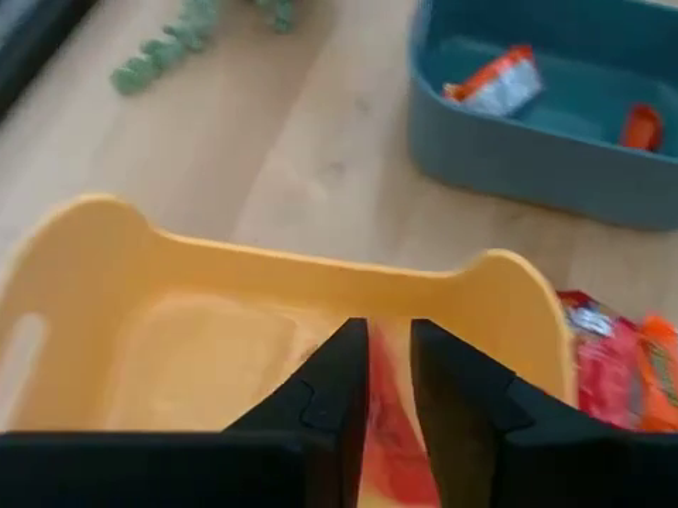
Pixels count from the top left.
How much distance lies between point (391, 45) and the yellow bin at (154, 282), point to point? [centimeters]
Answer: about 22.2 centimeters
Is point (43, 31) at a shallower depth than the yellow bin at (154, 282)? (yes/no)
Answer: no
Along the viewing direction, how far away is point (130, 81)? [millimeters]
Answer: about 291 millimeters
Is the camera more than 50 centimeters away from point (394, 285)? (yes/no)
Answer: no
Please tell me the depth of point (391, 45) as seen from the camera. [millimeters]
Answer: about 318 millimeters
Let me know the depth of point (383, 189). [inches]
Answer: about 10.7 inches
